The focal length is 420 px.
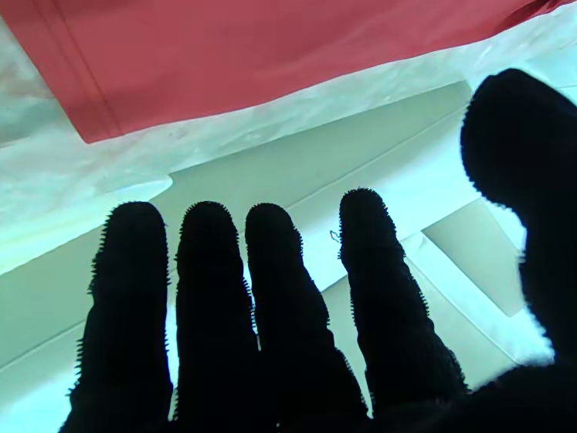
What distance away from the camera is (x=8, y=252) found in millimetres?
333

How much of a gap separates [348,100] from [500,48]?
19.2 centimetres

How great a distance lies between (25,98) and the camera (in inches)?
8.16

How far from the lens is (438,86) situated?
0.467 metres

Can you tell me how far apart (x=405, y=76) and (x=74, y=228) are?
12.77 inches

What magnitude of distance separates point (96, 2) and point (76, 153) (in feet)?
0.416

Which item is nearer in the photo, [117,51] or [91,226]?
[117,51]

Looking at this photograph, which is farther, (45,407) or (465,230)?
(465,230)

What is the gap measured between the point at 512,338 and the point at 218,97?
366mm

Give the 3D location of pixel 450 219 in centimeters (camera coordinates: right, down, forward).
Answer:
(17.7, 0.3, 45.2)

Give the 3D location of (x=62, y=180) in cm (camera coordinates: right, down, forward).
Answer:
(-15.7, -2.5, 29.9)

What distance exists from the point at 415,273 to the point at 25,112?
347mm

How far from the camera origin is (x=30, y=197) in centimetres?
30.1

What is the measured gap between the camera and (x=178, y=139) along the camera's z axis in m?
0.318

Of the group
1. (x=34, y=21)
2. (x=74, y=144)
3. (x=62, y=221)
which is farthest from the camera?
(x=62, y=221)

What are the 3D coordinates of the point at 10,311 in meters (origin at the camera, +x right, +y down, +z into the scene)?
(-0.199, 0.067, 0.312)

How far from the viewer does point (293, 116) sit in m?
0.371

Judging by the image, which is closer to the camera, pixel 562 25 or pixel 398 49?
pixel 398 49

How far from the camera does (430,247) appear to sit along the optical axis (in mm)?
434

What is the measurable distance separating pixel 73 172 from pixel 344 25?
0.207m

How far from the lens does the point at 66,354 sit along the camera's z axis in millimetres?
308

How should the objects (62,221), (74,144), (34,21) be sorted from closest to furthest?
1. (34,21)
2. (74,144)
3. (62,221)

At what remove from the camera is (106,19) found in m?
0.182
